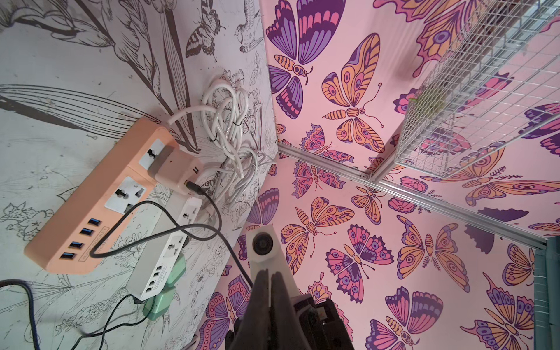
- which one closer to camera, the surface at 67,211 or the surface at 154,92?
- the surface at 67,211
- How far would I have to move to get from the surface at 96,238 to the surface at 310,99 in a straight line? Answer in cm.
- 55.0 cm
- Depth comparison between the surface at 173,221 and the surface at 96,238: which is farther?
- the surface at 173,221
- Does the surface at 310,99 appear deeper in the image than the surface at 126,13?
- yep
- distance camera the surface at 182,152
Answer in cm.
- 23.1 cm
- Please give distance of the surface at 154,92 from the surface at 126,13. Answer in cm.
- 7.3 cm
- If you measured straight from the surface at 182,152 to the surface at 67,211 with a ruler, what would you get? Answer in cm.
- 11.3 cm
